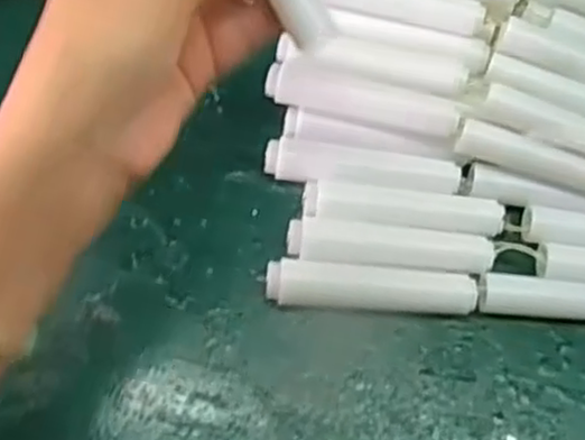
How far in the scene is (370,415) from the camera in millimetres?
337

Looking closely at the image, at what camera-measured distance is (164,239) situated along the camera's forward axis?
0.36 m

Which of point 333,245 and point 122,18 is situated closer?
point 122,18

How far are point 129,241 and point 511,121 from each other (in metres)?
0.18

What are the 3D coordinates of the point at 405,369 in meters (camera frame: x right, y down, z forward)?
(0.047, 0.062, 0.346)

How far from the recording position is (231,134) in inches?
15.20

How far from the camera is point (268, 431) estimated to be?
33.4cm

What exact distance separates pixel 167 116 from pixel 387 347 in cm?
14.8

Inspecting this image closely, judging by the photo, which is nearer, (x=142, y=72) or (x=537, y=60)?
(x=142, y=72)

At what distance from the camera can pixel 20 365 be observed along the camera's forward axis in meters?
0.34

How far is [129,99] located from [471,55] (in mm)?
182

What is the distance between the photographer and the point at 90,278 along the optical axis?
35.3 cm

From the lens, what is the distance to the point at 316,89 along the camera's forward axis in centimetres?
36.7

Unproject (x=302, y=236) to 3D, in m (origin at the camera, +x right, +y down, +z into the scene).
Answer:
(0.004, 0.006, 0.347)

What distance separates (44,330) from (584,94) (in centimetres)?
26.6

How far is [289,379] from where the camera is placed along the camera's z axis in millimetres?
342

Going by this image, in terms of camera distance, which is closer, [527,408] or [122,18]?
[122,18]

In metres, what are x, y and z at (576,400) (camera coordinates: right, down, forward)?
(0.118, 0.074, 0.344)

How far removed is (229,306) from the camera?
0.35 m

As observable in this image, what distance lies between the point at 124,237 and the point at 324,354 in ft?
0.34

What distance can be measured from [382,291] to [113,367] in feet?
0.39
